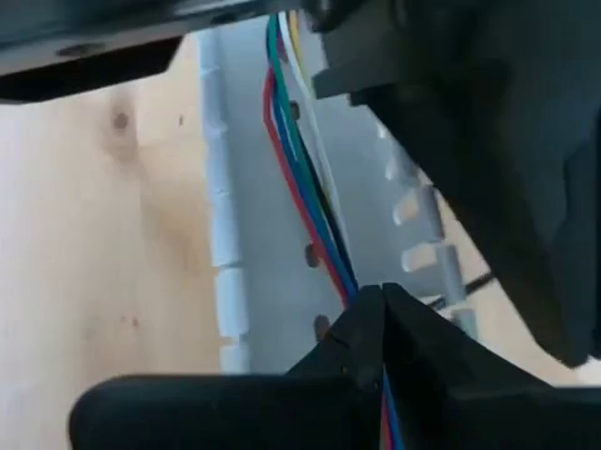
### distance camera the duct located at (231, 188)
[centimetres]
12 centimetres

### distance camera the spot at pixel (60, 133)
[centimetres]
12 centimetres

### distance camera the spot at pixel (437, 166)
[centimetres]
8 centimetres

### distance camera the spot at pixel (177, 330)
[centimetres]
11 centimetres

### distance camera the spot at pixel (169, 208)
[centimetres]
12 centimetres

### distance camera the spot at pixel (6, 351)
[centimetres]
11 centimetres

